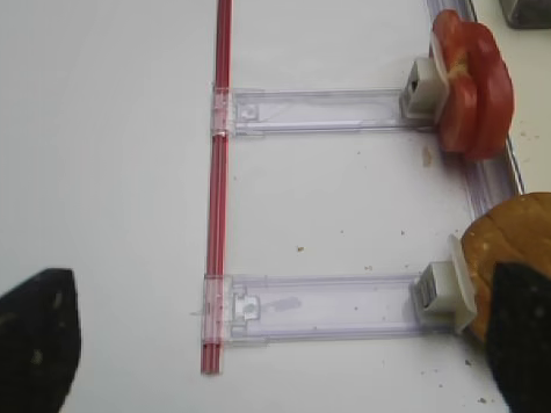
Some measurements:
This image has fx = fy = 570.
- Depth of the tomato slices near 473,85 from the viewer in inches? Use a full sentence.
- The depth of the tomato slices near 473,85 is 13.0in.
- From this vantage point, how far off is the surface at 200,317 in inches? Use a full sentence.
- The photo places the surface at 200,317 at a depth of 13.0in.
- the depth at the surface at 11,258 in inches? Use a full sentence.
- The depth of the surface at 11,258 is 13.7in.
